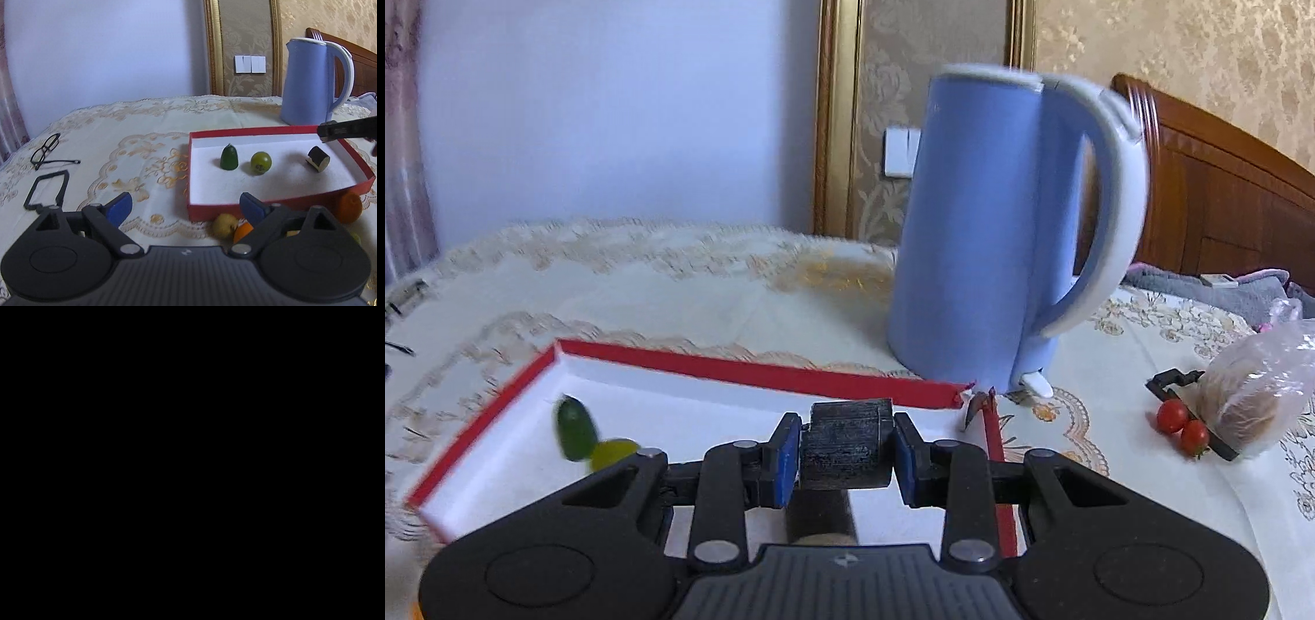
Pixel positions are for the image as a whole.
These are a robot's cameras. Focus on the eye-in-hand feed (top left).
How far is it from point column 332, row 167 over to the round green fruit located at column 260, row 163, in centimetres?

Approximately 15.7 centimetres.

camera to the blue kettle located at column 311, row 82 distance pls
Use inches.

Somewhere near 13.9 inches.

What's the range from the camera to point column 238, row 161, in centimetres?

30.8 centimetres.

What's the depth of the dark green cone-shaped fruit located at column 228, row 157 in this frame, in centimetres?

Close to 30.0 centimetres.

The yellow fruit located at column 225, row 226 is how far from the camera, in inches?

Close to 7.6 inches.

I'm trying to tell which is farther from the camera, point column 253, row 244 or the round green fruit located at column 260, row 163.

The round green fruit located at column 260, row 163.

